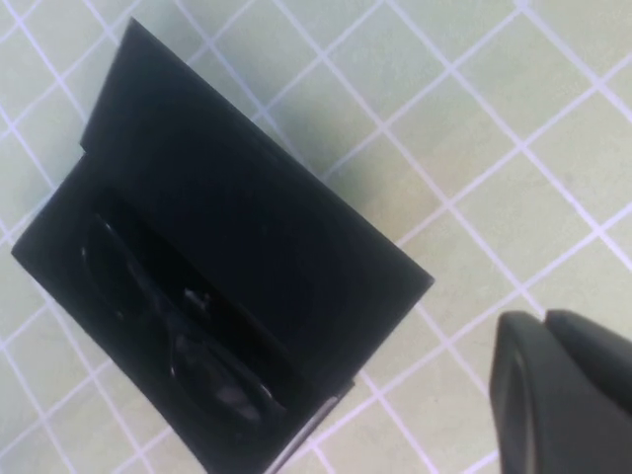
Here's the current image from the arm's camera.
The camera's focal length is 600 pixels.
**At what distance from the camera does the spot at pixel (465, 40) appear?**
26.8 centimeters.

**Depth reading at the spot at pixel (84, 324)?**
27.4 centimeters.

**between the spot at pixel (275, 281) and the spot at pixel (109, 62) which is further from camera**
The spot at pixel (109, 62).

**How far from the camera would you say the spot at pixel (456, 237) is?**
26.2 centimeters.

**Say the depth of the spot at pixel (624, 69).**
25.4 centimeters.

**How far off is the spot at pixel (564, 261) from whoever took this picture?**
25.1 centimeters.

